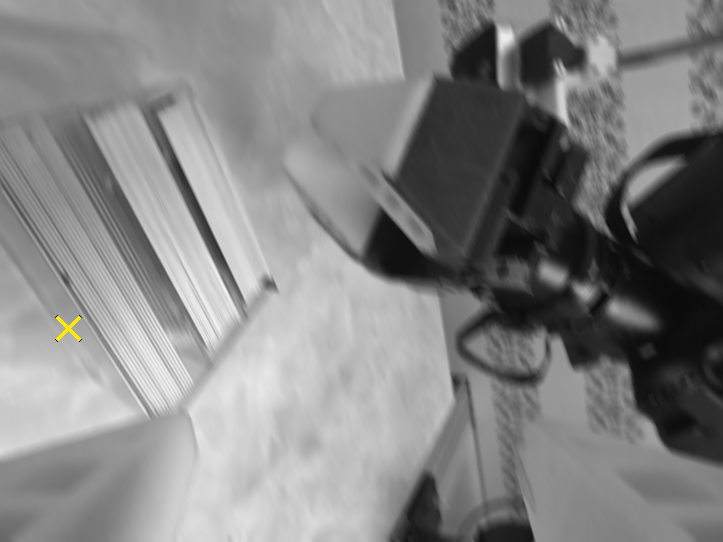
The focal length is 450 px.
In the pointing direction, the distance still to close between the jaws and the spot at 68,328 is 8.3 cm.
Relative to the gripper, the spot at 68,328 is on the left.
